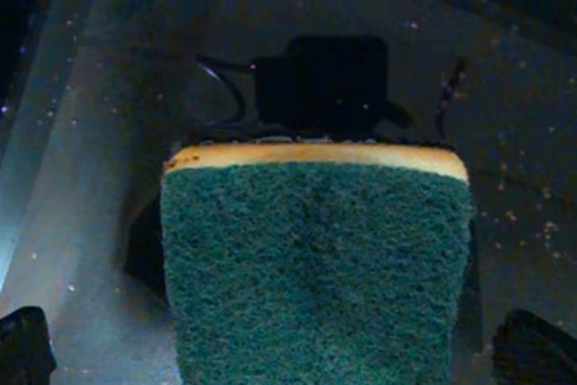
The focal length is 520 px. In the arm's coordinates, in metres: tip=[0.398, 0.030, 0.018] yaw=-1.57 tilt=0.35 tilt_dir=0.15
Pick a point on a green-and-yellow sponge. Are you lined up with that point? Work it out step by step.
Green-and-yellow sponge: at (313, 282)
Where the gripper would land: (267, 339)
Error right in the image ~ 0.008 m
Error up in the image ~ 0.011 m
Image right, in the arm's axes = (cos(yaw), sin(yaw)) = (cos(-1.57), sin(-1.57)) = (0.001, -1.000)
Image up, in the arm's axes = (-sin(yaw), cos(yaw)) = (1.000, 0.001)
Move = error right * image right + error up * image up = 0.008 * (0.001, -1.000) + 0.011 * (1.000, 0.001) = (0.011, -0.008) m
New position = tip + move = (0.398, 0.030) + (0.011, -0.008) = (0.409, 0.022) m
Distance to move = sqrt(0.011**2 + (-0.008)**2) = 0.014 m
Lined up (within 0.02 m)? 0.014 < 0.02, so yes
